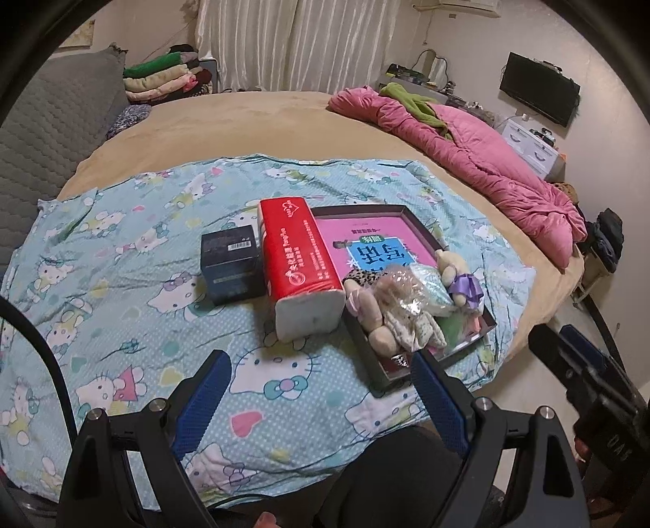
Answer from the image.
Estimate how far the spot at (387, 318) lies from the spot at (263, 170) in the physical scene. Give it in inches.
About 18.8 in.
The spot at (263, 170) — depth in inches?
About 21.8 in.
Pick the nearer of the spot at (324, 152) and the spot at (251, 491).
The spot at (251, 491).
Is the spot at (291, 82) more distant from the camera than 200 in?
Nope.
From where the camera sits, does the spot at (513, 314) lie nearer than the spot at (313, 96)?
Yep.
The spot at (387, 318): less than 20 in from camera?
Yep.
